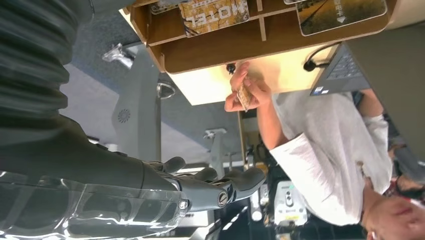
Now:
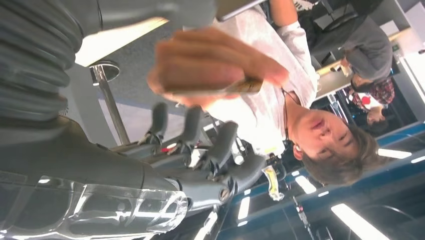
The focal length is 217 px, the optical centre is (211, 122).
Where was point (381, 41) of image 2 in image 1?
out of view
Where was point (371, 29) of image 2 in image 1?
out of view
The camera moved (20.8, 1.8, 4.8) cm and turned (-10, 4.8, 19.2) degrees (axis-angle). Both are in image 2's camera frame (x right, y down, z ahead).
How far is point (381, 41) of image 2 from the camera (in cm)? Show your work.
In image 1: out of view, so can't triangulate
Estimated depth ≈ 193.3 cm
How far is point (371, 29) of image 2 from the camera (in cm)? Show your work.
In image 1: out of view, so can't triangulate
Estimated depth ≈ 192.8 cm
